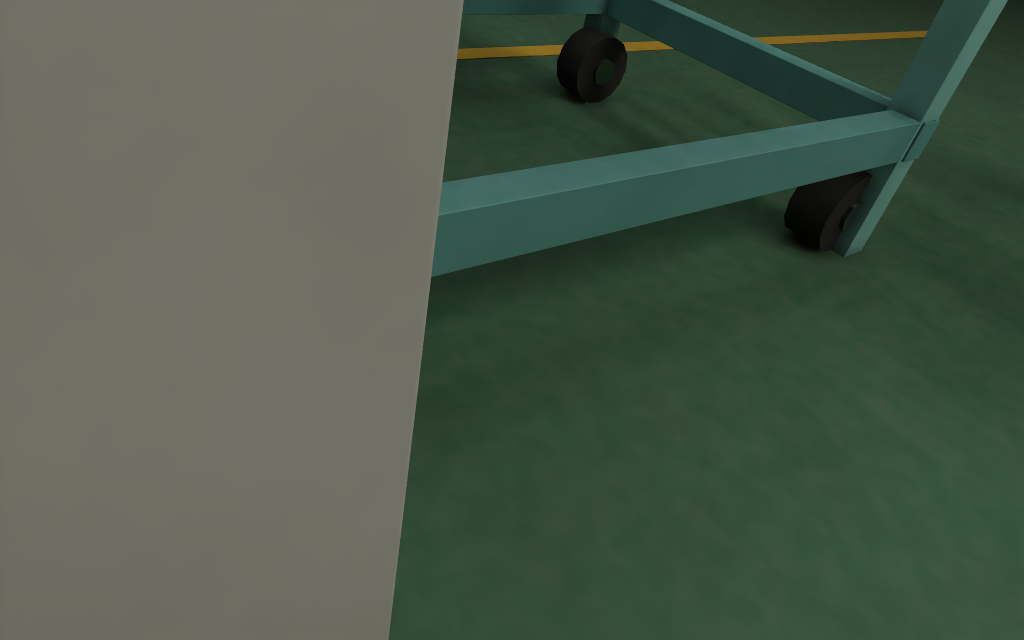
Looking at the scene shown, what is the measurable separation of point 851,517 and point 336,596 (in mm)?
804

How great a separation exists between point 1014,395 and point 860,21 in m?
3.131

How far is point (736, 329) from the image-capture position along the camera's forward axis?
1.143 m

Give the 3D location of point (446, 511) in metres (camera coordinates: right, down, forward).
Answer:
(-0.075, 0.218, 0.764)

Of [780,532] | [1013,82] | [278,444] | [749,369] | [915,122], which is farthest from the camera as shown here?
[1013,82]

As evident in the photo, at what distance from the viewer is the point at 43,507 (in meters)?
0.150

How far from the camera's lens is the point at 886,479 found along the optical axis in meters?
0.924

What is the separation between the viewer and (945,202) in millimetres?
1759

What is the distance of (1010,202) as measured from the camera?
6.040ft

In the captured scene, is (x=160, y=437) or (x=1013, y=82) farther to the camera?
(x=1013, y=82)

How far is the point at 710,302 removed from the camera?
119.5 cm

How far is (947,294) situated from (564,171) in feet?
3.291

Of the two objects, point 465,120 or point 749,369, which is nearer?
point 749,369

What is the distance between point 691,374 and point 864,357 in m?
0.346

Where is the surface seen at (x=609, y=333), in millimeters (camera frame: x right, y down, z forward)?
(156, 22, 1074)

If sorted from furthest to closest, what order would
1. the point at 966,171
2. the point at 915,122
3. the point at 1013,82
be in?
the point at 1013,82
the point at 966,171
the point at 915,122

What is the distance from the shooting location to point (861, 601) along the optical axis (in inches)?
30.11

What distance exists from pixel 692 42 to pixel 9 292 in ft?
5.570

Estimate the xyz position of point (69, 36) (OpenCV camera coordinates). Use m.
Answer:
(-0.067, -0.043, 0.101)

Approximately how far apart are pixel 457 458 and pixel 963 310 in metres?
1.102

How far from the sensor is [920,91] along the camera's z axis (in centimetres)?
122.0

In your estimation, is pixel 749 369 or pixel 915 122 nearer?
pixel 749 369

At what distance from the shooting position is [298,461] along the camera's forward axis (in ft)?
0.627
